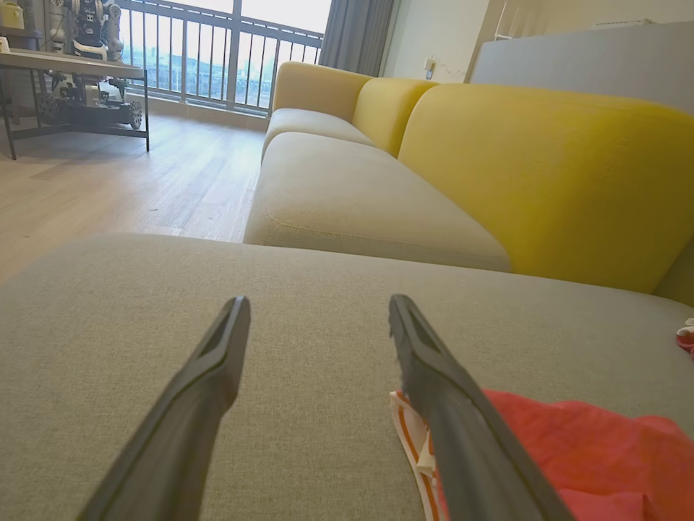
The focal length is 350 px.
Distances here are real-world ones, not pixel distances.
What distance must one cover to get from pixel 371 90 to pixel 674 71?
173.6cm

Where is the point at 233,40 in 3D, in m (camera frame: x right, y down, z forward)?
(-1.096, -2.132, 3.397)

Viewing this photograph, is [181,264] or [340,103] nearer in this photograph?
[181,264]

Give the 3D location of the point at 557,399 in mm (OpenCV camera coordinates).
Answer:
(179, 119, 308)

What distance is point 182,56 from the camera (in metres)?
3.39

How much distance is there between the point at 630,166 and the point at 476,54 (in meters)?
1.42

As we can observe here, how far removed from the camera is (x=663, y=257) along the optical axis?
76.8cm

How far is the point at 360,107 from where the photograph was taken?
258.9 centimetres

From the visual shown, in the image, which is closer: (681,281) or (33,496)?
(33,496)

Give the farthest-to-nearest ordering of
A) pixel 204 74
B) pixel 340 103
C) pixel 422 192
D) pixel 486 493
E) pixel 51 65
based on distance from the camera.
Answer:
pixel 204 74 > pixel 340 103 > pixel 51 65 > pixel 422 192 > pixel 486 493

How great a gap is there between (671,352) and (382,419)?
404 mm

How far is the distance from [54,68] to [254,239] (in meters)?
1.63

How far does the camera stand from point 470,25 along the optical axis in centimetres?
185.4

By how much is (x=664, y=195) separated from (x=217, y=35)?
12.565ft

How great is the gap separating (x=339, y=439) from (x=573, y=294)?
1.534 feet

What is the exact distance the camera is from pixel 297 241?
2.174ft

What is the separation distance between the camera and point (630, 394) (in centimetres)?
33.7

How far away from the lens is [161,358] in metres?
0.25

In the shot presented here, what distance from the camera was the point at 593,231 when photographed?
0.73 meters

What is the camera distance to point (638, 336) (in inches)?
17.65

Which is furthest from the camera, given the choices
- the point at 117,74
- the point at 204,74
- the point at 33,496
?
the point at 204,74

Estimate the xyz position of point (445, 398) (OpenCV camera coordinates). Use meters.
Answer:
(0.020, 0.028, 0.071)

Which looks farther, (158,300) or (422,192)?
(422,192)
